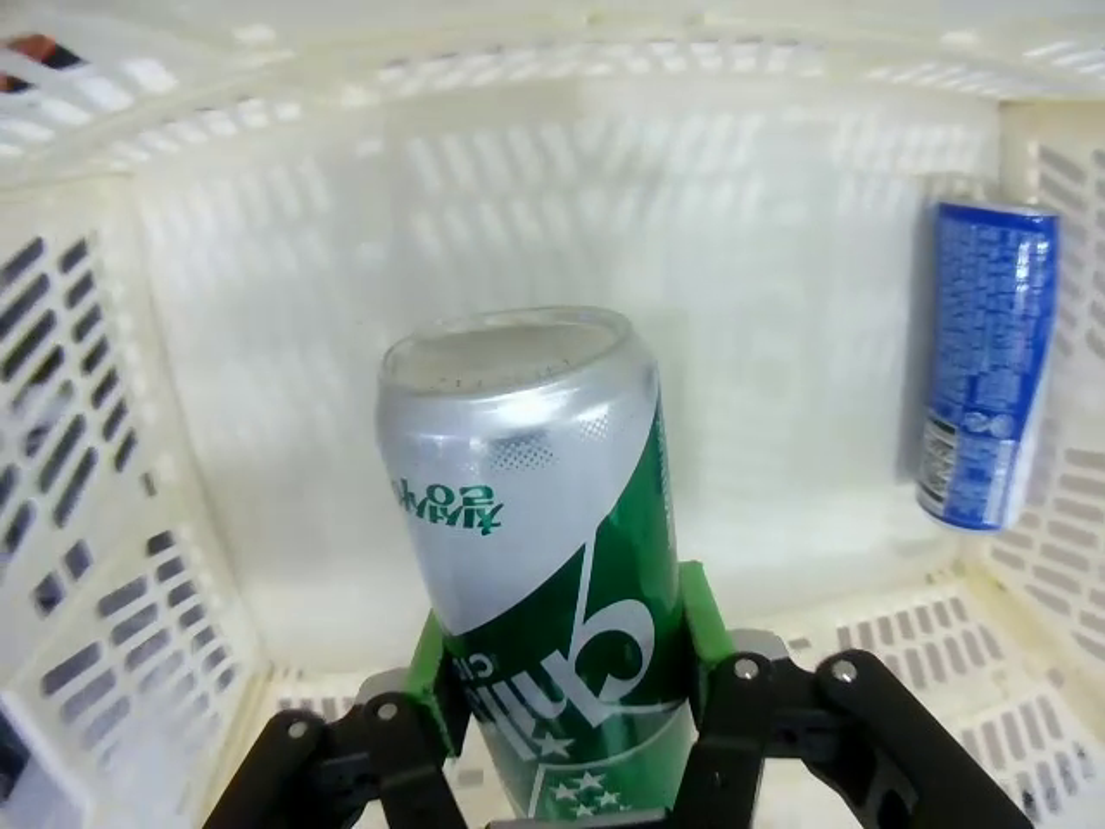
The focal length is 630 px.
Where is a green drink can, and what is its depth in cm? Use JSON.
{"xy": [520, 423], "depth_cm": 9.0}
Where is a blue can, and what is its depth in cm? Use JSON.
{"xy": [995, 249], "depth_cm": 17.8}
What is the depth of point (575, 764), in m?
0.115
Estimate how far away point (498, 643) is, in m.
0.105
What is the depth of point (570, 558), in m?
0.097
